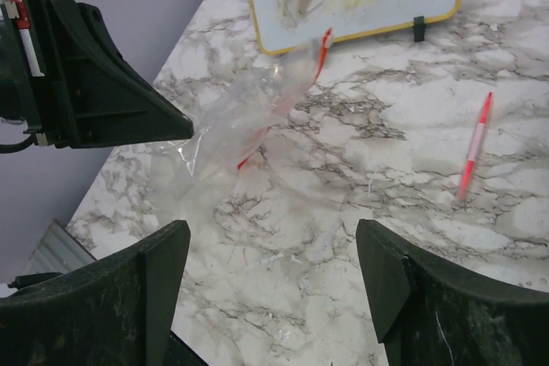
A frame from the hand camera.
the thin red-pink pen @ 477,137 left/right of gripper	Right.
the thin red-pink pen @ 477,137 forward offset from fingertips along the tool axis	198 mm.
